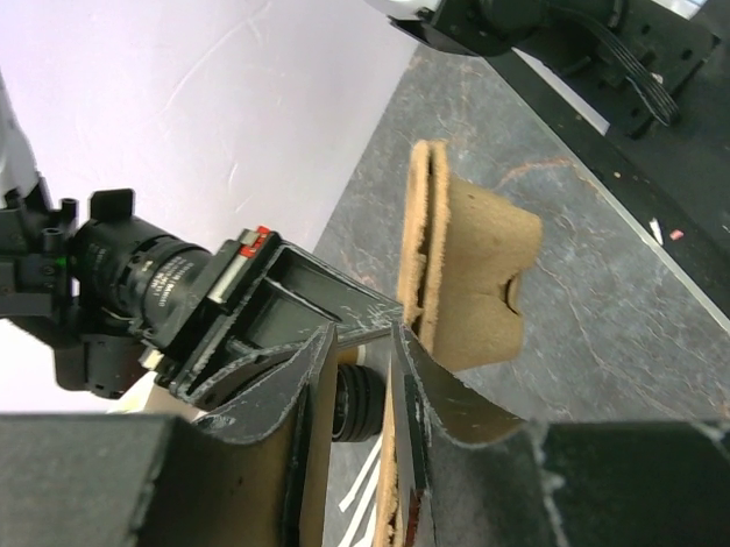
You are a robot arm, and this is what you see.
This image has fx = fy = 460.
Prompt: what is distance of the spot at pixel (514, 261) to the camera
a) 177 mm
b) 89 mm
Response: a)

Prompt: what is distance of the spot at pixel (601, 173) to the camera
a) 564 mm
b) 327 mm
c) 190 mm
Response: b)

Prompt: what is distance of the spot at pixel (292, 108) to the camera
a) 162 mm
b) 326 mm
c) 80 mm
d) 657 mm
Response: d)

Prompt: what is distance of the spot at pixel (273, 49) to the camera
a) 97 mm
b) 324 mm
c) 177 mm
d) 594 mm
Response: d)

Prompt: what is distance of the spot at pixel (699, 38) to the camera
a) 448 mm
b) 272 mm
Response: b)

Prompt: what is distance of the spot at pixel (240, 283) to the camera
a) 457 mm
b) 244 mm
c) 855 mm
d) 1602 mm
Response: b)

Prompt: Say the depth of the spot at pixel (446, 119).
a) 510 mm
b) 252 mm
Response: a)

